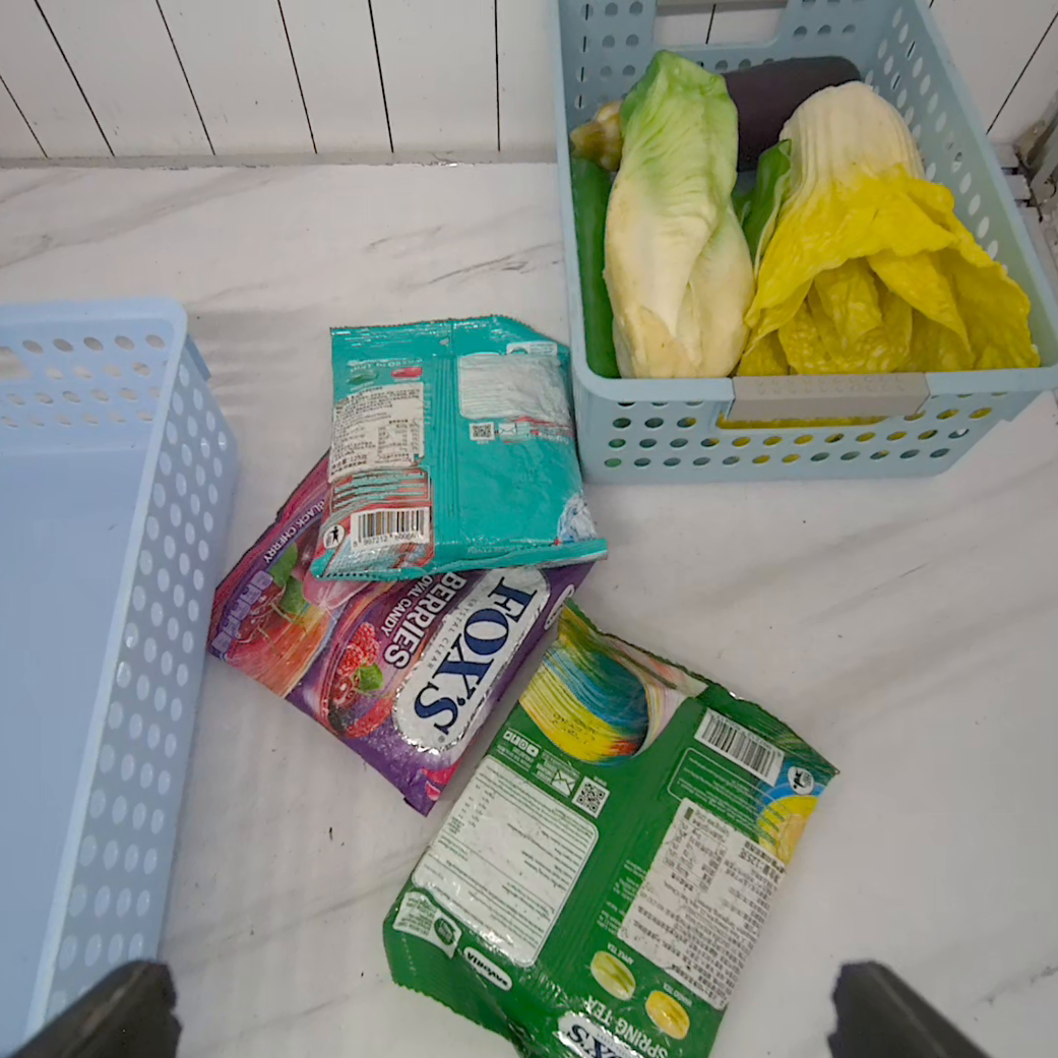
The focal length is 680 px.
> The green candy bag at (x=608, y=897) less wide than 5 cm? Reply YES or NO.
NO
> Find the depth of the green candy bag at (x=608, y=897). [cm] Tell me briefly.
About 27 cm.
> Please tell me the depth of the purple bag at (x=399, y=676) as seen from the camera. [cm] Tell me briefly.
The camera is 31 cm from the purple bag at (x=399, y=676).
